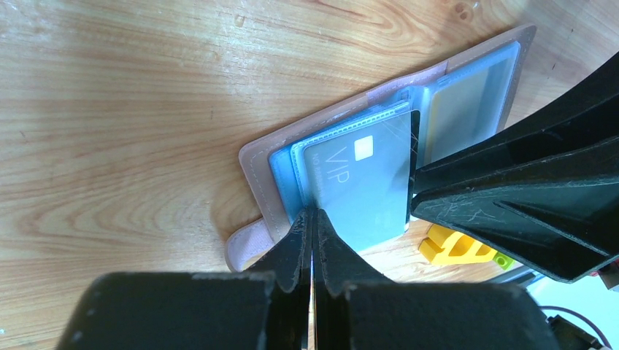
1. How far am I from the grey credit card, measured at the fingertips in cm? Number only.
3.2
